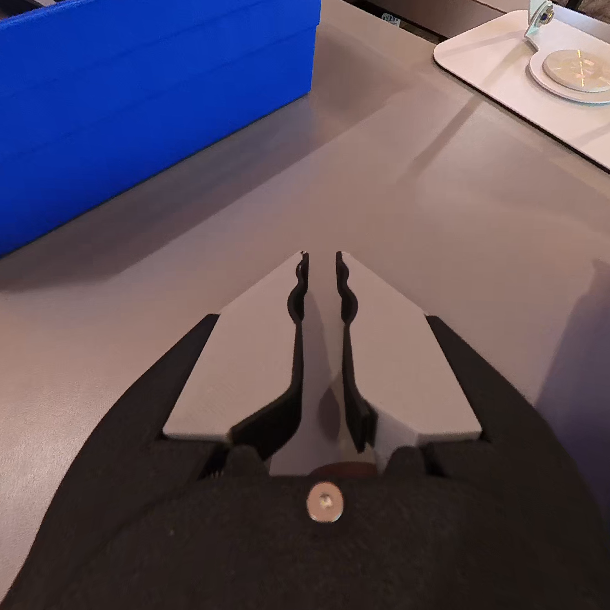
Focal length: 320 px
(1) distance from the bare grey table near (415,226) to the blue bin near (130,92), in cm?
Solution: approximately 18.5 cm
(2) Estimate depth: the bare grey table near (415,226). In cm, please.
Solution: approximately 20.4 cm
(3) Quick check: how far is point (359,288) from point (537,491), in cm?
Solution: approximately 6.7 cm
